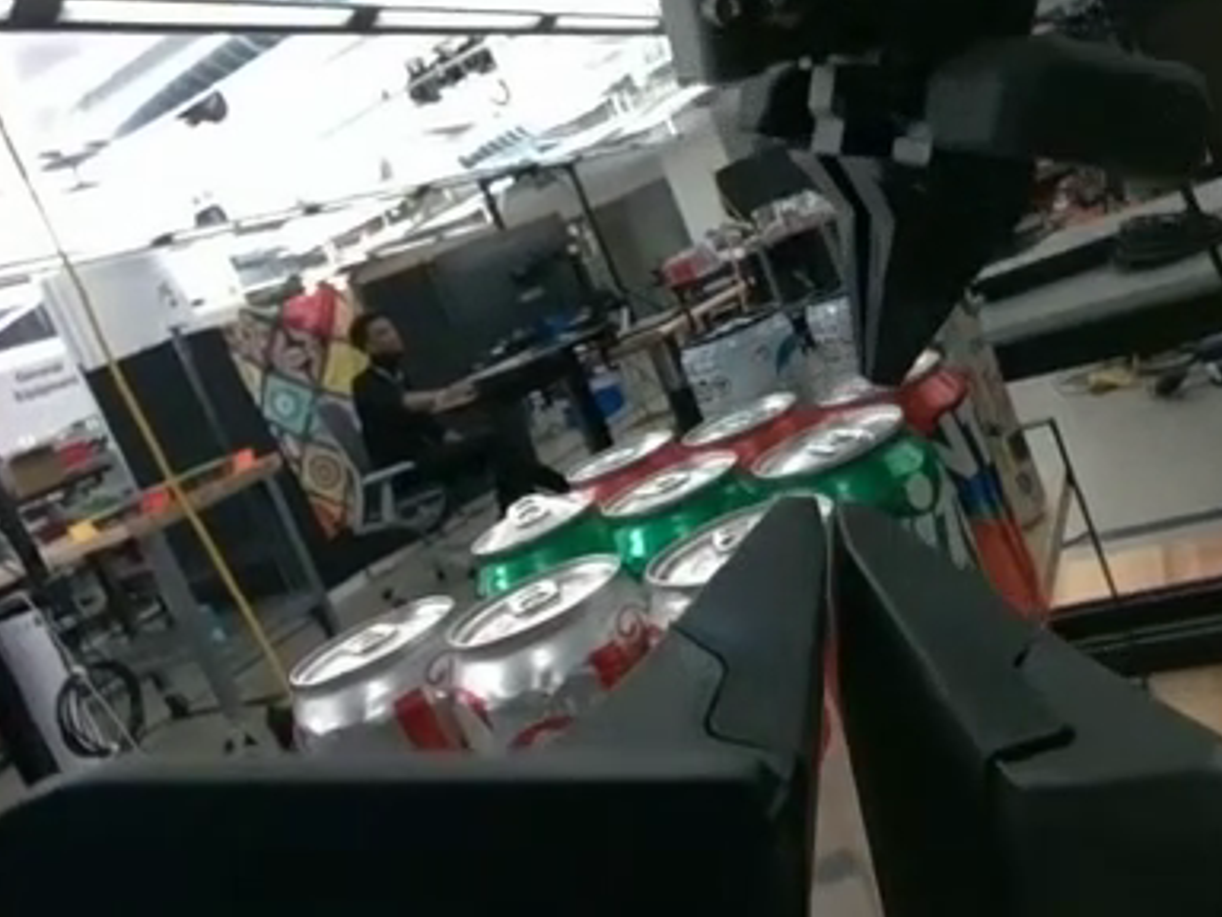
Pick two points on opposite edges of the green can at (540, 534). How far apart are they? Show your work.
Real size ≈ 5.1 cm
Edge pixels: (474, 560), (599, 513)
Size in the image = √((599 − 474)² + (560 − 513)²) = 134 px
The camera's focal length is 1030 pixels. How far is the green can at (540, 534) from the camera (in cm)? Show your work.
Depth = focal length × real size ÷ size in the image = 1030 × 5.1 ÷ 134 = 39.2 cm
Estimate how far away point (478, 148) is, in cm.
498.2
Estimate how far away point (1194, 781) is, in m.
0.039
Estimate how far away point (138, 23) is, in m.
2.860
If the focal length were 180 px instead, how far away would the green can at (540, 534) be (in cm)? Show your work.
Depth = focal length × real size ÷ size in the image = 180 × 5.1 ÷ 134 = 6.9 cm
